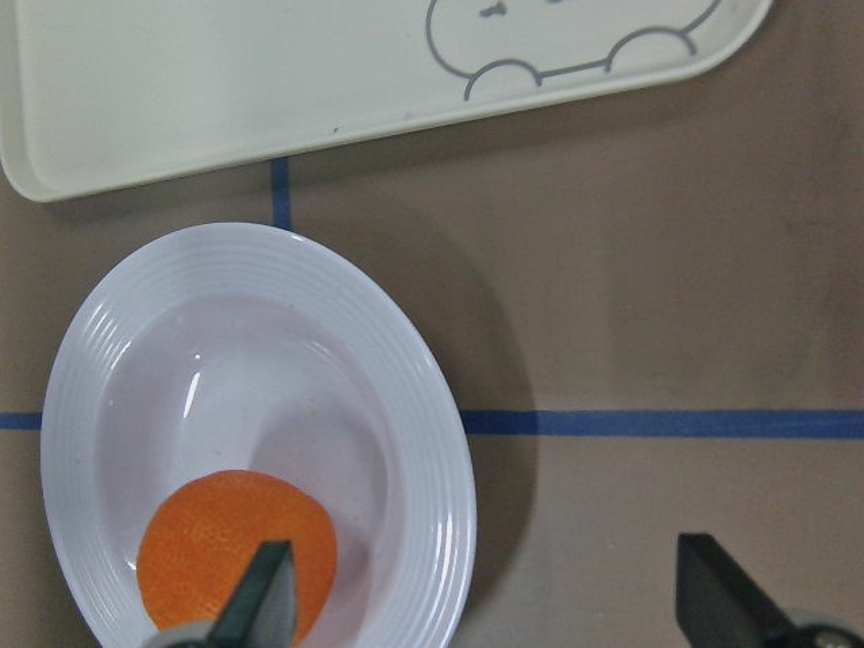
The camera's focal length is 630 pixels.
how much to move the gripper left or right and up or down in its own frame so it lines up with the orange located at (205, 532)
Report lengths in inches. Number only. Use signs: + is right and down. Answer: [-3.8, 1.1]
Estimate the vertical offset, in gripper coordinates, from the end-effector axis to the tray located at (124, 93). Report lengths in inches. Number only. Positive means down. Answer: -6.2
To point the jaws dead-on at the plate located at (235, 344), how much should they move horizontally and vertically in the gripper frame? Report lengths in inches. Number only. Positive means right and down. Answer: [-4.0, -1.3]
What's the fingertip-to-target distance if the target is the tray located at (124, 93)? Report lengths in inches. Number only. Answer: 11.5
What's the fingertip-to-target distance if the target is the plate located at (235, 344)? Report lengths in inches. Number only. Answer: 6.6
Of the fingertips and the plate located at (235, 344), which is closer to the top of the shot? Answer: the plate located at (235, 344)
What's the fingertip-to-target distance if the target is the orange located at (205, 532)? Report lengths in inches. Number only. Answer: 4.8
